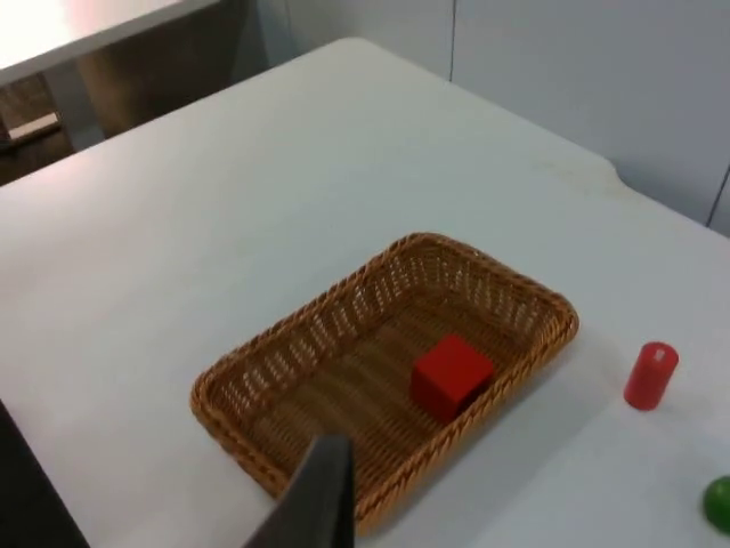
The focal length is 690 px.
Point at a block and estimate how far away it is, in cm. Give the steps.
Pixel: (452, 373)
Edge pixels: (419, 406), (475, 350)
Apparent size = sqrt((475 - 419)^2 + (406 - 350)^2) = 79 px
True size ≈ 6.6 cm
Depth = focal length * true size / apparent size = 690 * 6.6 / 79 = 57.6 cm
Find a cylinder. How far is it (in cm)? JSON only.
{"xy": [657, 360], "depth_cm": 54.9}
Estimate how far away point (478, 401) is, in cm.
52.5
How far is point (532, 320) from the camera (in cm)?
61.3
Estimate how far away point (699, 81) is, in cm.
71.3
